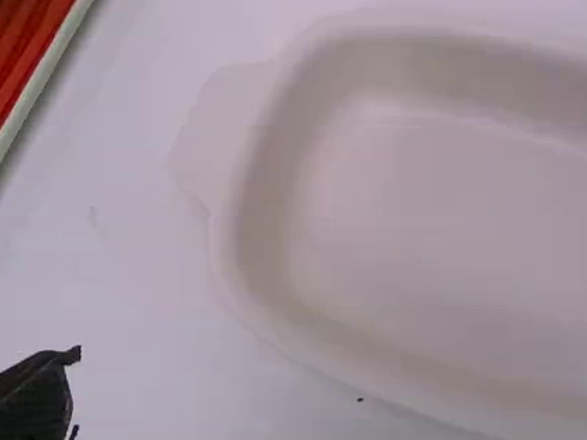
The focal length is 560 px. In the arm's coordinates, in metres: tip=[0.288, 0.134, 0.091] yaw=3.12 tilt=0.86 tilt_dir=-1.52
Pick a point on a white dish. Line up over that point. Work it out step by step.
White dish: pixel (263, 186)
Spot straight below the gripper: (363, 395)
Gap right in the image: about -0.039 m
Gap up in the image: about 0.077 m
Image right, in the arm's axes = (cos(yaw), sin(yaw)) = (cos(3.12), sin(3.12)) = (-1.000, 0.022)
Image up, in the arm's axes = (-sin(yaw), cos(yaw)) = (-0.022, -1.000)
Move = gap right * image right + gap up * image up = -0.039 * (-1.000, 0.022) + 0.077 * (-0.022, -1.000) = (0.037, -0.078) m
New position = tip + move = (0.288, 0.134) + (0.037, -0.078) = (0.325, 0.056) m
Distance to move = sqrt(0.037^2 + (-0.078)^2) = 0.086 m
Lined up before moving (within 0.02 m)? 0.086 >= 0.02, so no
